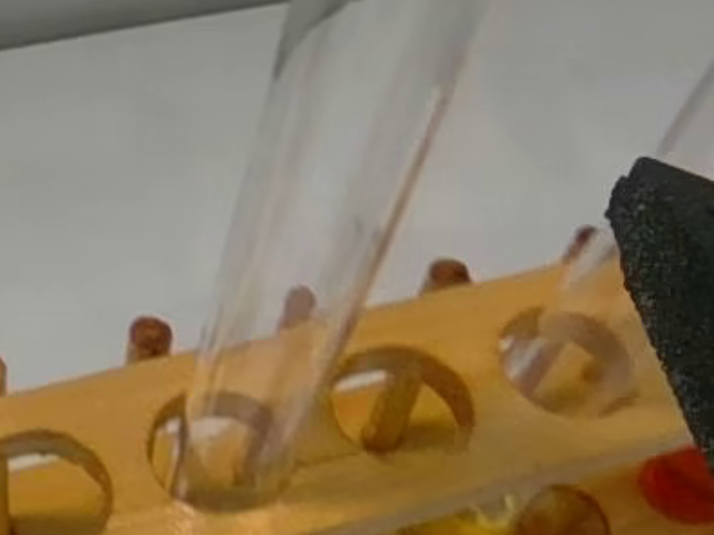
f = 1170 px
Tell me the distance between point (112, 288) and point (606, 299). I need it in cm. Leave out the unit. 14.1
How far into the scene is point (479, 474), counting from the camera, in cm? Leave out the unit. 18.5
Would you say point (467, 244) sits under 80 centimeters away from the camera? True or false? True.
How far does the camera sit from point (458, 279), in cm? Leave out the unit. 22.3
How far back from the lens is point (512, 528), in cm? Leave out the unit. 26.5
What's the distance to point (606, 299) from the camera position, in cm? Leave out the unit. 20.7
